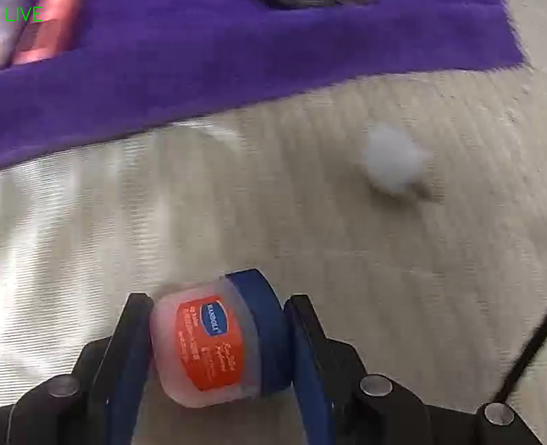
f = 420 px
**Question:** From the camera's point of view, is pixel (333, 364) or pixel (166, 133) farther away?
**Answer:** pixel (166, 133)

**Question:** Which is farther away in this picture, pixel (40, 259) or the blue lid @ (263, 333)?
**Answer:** pixel (40, 259)

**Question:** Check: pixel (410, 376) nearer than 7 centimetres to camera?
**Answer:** no

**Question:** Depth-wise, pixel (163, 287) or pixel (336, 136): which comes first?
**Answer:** pixel (163, 287)

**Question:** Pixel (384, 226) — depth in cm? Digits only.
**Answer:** 16.3

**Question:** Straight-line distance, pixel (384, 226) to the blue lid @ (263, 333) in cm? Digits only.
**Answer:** 7.7

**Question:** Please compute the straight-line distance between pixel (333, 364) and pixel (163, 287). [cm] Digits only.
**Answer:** 6.7

